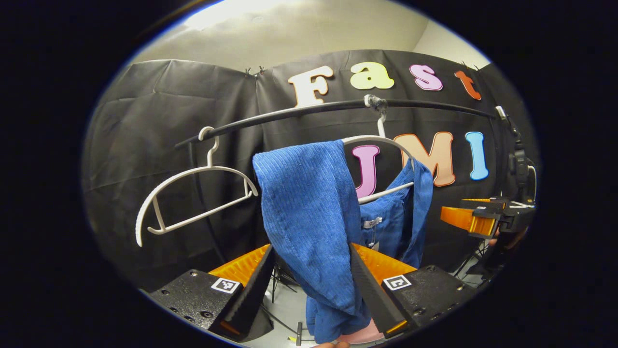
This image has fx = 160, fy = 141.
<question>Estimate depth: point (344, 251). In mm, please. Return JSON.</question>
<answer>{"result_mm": 108}</answer>
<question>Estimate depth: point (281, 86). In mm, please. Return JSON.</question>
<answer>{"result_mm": 762}</answer>
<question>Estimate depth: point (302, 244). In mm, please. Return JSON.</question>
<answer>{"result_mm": 105}</answer>
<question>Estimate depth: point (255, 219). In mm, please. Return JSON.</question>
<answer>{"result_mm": 709}</answer>
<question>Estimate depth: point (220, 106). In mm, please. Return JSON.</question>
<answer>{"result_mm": 597}</answer>
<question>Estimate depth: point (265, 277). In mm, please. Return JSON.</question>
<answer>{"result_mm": 92}</answer>
